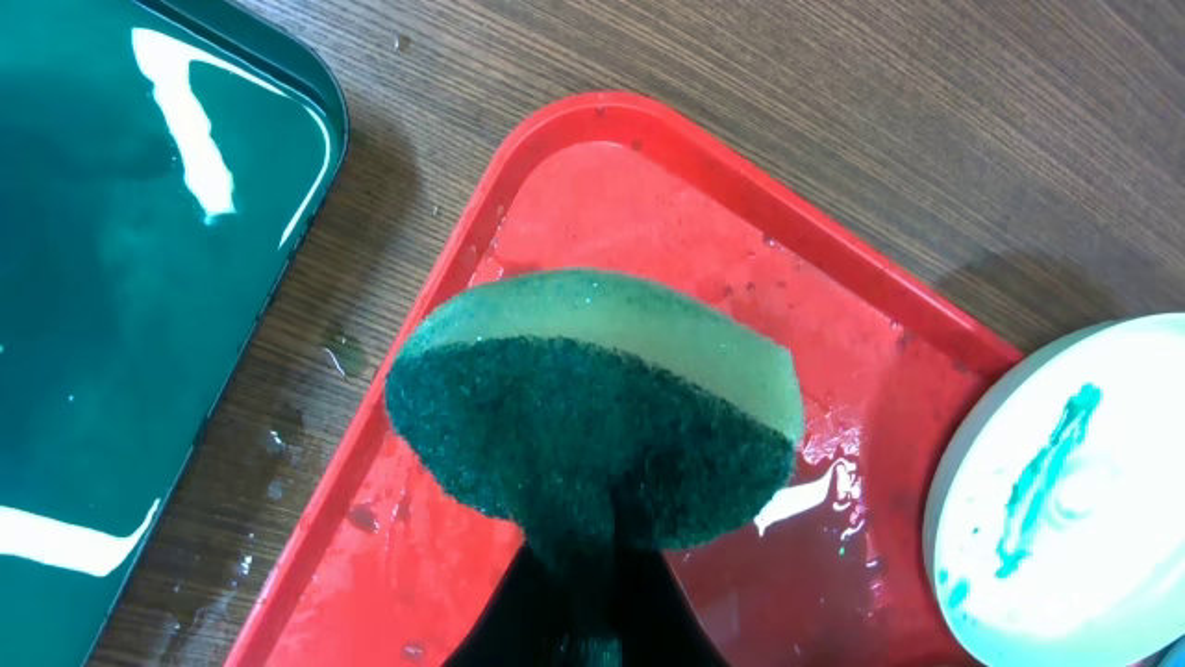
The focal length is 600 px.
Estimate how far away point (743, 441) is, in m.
0.076
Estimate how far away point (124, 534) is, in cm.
20.2
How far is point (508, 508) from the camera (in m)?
0.085
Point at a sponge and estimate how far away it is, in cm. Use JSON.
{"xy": [593, 408], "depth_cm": 7.4}
